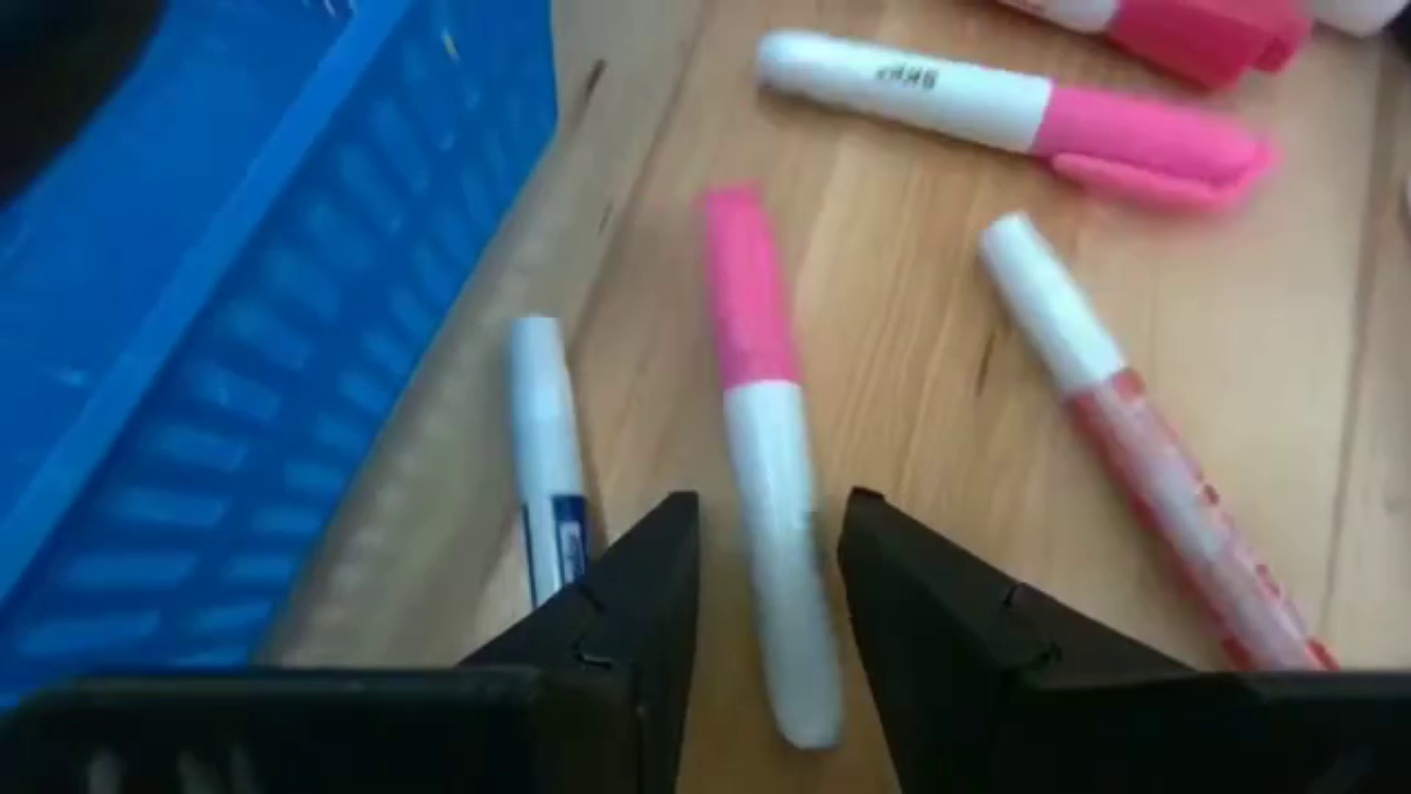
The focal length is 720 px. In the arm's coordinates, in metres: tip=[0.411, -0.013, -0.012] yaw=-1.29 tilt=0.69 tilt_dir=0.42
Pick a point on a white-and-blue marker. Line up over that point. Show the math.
White-and-blue marker: at (543, 451)
Going straight down, the gripper lands at: (776, 528)
Error right in the image ≈ -0.033 m
Error up in the image ≈ 0.011 m
Image right, in the arm's axes = (cos(yaw), sin(yaw)) = (cos(-1.29), sin(-1.29)) = (0.277, -0.961)
Image up, in the arm's axes = (-sin(yaw), cos(yaw)) = (0.961, 0.277)
Move = error right × image right + error up × image up = -0.033 × (0.277, -0.961) + 0.011 × (0.961, 0.277) = (0.001, 0.035) m
Goal = tip + move = (0.411, -0.013) + (0.001, 0.035) = (0.412, 0.022) m
Distance to move = √(0.001² + 0.035²) = 0.035 m
Already lined up (within 0.02 m)? 0.035 ≥ 0.02, so no
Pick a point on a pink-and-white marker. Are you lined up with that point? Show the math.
Pink-and-white marker: at (757, 420)
Going straight down, the gripper lands at: (776, 528)
Error right in the image ≈ -0.002 m
Error up in the image ≈ 0.013 m
Image right, in the arm's axes = (cos(yaw), sin(yaw)) = (cos(-1.29), sin(-1.29)) = (0.277, -0.961)
Image up, in the arm's axes = (-sin(yaw), cos(yaw)) = (0.961, 0.277)
Move = error right × image right + error up × image up = -0.002 × (0.277, -0.961) + 0.013 × (0.961, 0.277) = (0.012, 0.006) m
Goal = tip + move = (0.411, -0.013) + (0.012, 0.006) = (0.423, -0.007) m
Distance to move = √(0.012² + 0.006²) = 0.013 m
Lined up (within 0.02 m)? 0.013 < 0.02, so yes
